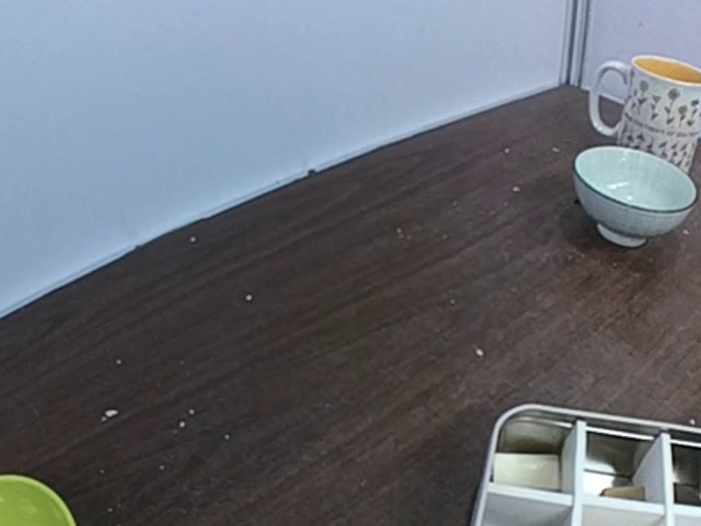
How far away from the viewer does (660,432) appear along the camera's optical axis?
23.6 centimetres

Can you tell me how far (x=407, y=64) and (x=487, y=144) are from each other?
133 millimetres

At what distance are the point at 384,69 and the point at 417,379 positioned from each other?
1.304 ft

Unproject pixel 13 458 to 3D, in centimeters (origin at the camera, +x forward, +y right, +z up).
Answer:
(30.7, -22.9, -12.7)

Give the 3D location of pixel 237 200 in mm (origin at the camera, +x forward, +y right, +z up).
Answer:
(551, -114, 65)

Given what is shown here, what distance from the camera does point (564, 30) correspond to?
30.13 inches

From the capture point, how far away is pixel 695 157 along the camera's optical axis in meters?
0.581

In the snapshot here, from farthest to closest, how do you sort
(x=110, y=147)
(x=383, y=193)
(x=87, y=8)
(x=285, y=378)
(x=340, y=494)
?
(x=383, y=193)
(x=110, y=147)
(x=87, y=8)
(x=285, y=378)
(x=340, y=494)

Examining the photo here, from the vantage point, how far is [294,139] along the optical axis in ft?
1.892

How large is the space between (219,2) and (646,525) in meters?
0.510

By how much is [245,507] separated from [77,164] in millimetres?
338

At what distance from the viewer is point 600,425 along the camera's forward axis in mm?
246

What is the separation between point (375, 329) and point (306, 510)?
14.5cm

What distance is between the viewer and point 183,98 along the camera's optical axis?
483mm

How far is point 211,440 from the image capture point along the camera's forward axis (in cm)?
31.5

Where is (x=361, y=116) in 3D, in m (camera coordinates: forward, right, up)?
(0.617, 0.013, 0.168)

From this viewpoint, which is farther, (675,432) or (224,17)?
(224,17)

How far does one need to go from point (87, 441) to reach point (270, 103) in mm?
367

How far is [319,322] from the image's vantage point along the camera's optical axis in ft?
1.291

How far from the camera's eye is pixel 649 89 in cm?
47.3

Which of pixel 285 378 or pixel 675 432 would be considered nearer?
pixel 675 432

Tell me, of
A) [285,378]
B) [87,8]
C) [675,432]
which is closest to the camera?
[675,432]

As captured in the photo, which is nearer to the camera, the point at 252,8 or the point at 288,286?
the point at 288,286
